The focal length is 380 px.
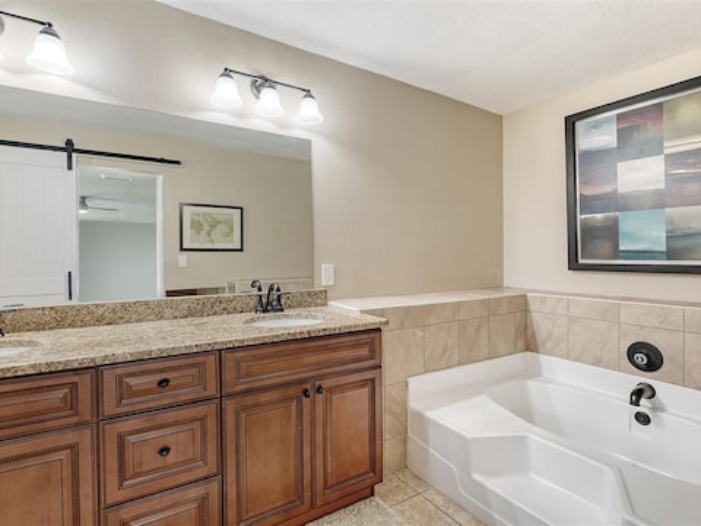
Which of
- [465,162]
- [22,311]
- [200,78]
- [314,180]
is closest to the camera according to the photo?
[22,311]

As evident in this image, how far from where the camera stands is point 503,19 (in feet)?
6.33

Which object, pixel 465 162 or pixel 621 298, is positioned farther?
pixel 465 162

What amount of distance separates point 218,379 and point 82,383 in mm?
418

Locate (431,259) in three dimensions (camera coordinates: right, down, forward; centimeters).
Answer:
(58, -3, 277)

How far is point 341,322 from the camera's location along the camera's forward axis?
175 centimetres

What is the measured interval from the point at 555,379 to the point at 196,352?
91.2 inches

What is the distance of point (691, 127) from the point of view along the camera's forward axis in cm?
220

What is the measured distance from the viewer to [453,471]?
190 centimetres

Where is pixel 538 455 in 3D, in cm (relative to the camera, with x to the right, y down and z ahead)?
(87, 89, 180)

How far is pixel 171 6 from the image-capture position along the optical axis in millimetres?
1807

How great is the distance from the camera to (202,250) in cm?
193

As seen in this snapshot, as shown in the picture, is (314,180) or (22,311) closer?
(22,311)

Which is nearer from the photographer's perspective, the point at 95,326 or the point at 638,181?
the point at 95,326

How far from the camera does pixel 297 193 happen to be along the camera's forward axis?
2.19 meters

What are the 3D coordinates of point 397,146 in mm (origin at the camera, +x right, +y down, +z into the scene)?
(316, -784, 2588)

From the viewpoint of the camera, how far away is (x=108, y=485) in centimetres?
121

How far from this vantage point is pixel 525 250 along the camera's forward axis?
10.1 ft

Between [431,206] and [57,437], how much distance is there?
7.83ft

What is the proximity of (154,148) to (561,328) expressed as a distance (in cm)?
264

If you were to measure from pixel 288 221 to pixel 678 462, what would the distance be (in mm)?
2341

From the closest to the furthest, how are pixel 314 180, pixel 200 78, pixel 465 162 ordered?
1. pixel 200 78
2. pixel 314 180
3. pixel 465 162

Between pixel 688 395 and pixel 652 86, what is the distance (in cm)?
179
